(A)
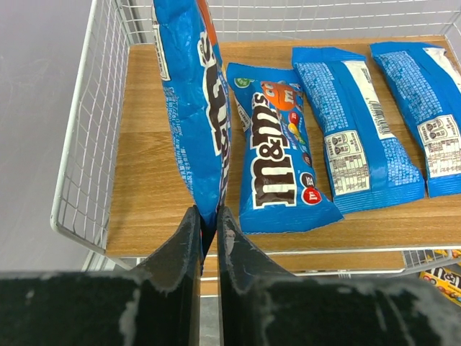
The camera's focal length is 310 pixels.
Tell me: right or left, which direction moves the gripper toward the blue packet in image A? Right
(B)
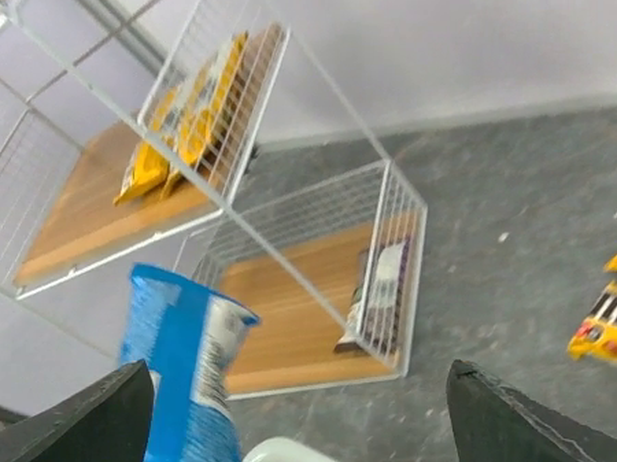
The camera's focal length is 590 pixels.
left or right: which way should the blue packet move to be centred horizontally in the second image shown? Right
